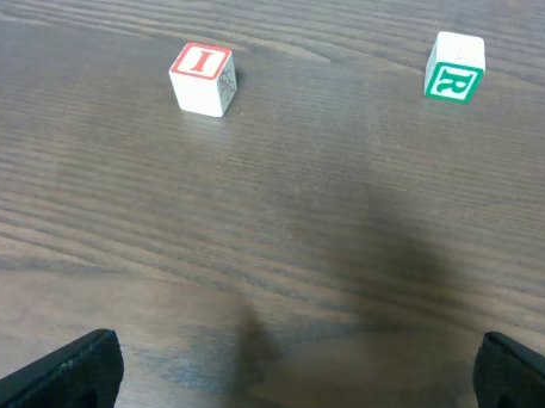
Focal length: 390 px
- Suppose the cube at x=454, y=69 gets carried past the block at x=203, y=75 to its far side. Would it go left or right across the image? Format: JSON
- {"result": "left"}
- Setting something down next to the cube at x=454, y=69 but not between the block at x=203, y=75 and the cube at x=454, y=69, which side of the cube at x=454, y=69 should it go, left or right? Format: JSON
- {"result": "right"}
